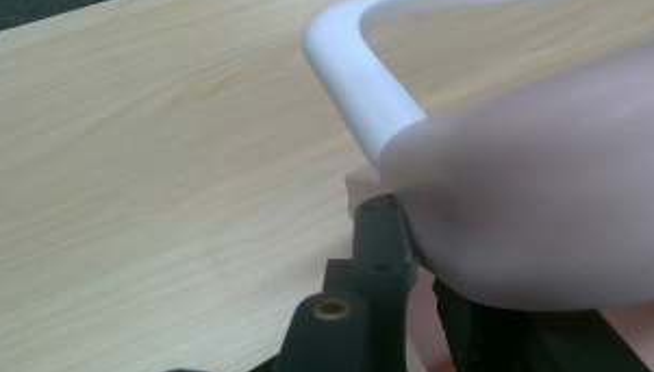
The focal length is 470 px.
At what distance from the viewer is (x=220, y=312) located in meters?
0.317

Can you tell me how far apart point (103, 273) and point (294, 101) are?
0.181 m

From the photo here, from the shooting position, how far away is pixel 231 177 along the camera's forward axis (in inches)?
13.79

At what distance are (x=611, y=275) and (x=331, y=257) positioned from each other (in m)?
0.272

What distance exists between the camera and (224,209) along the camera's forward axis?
13.45 inches

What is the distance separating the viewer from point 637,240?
5.9 centimetres

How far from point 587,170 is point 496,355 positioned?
1.44 inches

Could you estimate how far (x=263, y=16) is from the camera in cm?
39.9

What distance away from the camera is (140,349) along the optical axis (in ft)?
1.016

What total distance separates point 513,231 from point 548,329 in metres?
0.015

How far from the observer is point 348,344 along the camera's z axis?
64mm

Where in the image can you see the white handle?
[379,75]

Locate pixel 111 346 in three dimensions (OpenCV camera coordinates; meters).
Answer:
(-0.137, 0.103, 0.311)

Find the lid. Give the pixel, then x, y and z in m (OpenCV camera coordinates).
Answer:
[615, 162], at (0.037, -0.003, 0.057)

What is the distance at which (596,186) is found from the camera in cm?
5.8

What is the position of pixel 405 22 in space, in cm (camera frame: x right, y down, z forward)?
(6.6, -13.6, 39.3)

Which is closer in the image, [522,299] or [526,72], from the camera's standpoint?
[522,299]

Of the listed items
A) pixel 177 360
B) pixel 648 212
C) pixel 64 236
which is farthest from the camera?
pixel 64 236
